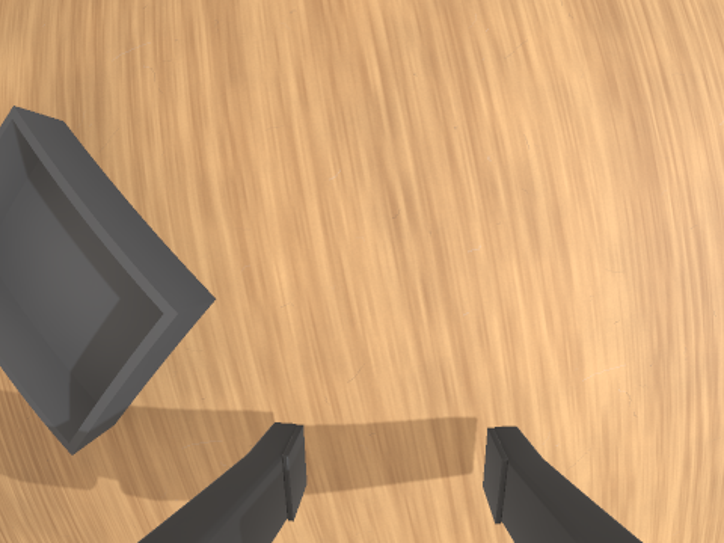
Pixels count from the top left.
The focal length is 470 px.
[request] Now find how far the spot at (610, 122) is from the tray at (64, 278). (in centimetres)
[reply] 21.7 cm
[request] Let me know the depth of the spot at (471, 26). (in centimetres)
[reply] 14.8 cm
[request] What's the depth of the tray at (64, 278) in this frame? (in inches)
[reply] 6.4 in
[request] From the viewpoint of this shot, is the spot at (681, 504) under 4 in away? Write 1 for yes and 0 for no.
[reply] 0
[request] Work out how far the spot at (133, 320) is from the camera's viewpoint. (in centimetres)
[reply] 16.2 cm
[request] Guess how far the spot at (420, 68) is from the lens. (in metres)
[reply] 0.150 m
